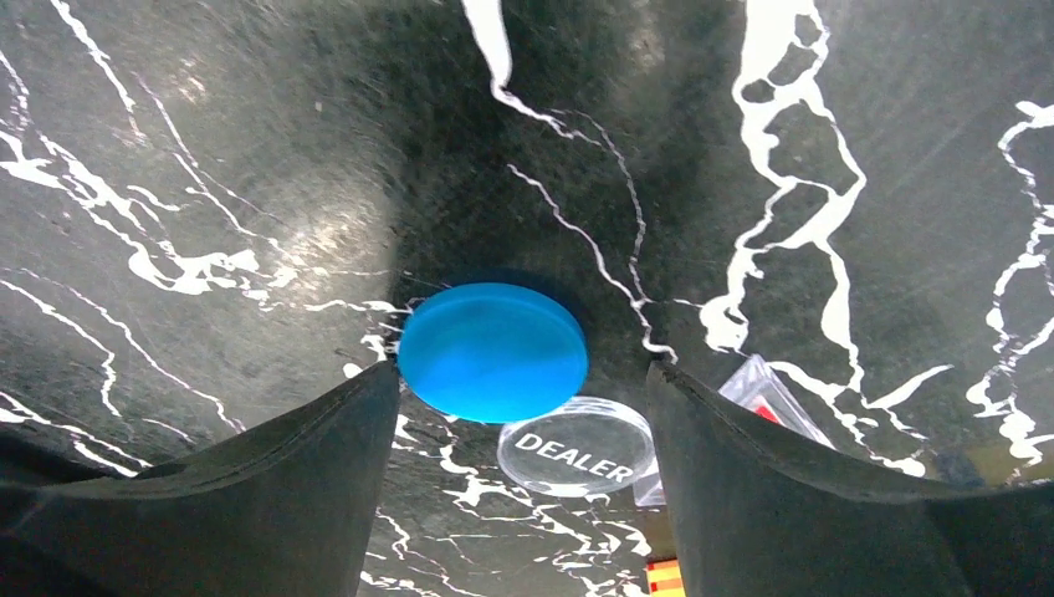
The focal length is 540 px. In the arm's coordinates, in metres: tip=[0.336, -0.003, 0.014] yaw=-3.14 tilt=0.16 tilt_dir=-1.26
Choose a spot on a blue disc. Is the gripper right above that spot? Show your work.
Blue disc: pixel (492, 345)
Where the gripper would land: (499, 367)
Gap right in the image: about -0.001 m
Gap up in the image: about 0.014 m
Image right, in the arm's axes = (cos(yaw), sin(yaw)) = (cos(-3.14), sin(-3.14)) = (-1.000, -0.002)
Image up, in the arm's axes = (-sin(yaw), cos(yaw)) = (0.002, -1.000)
Move = gap right * image right + gap up * image up = -0.001 * (-1.000, -0.002) + 0.014 * (0.002, -1.000) = (0.001, -0.014) m
New position = tip + move = (0.336, -0.003) + (0.001, -0.014) = (0.337, -0.017) m
Distance to move = sqrt(0.001^2 + (-0.014)^2) = 0.014 m
Lined up (within 0.02 m)? 0.014 < 0.02, so yes
